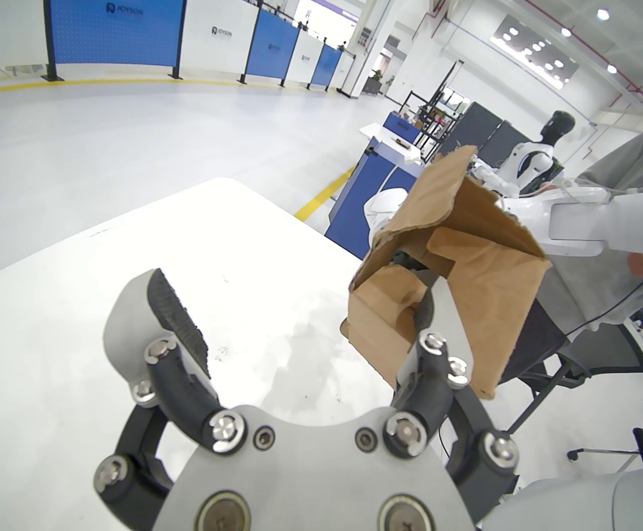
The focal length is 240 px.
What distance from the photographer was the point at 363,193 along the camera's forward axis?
1.082 meters

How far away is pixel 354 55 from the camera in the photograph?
556.2 centimetres

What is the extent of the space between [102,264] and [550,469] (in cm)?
228.9

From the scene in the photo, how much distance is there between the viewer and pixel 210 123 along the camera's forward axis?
2.290m

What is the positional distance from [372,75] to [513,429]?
775.8 cm

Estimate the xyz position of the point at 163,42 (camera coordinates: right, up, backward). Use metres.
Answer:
(-1.589, 2.421, -2.345)

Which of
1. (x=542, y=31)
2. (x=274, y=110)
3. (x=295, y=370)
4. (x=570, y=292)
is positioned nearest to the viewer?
(x=295, y=370)

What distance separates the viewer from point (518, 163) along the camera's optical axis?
1.897 metres

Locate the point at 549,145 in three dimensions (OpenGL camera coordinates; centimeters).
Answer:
(183.2, 96.8, -171.2)

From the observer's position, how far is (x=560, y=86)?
4570mm

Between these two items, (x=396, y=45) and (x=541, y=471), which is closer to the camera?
(x=541, y=471)

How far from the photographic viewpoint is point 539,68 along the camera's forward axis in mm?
4595

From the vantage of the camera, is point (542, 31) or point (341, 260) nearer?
point (341, 260)

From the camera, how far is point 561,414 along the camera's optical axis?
1.628 meters

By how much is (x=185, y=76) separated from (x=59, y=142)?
7.511 feet

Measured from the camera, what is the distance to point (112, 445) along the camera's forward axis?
0.238 metres

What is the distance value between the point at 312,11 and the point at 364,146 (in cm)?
384.0

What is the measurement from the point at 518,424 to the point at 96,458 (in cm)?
168.8

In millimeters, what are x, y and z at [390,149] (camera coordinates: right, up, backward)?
(405, 634, -1239)

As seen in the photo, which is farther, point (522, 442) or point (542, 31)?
point (542, 31)

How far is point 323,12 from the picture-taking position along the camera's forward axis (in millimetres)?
4964

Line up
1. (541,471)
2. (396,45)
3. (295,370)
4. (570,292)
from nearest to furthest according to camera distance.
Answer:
1. (295,370)
2. (570,292)
3. (541,471)
4. (396,45)

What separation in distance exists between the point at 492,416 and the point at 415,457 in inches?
71.88
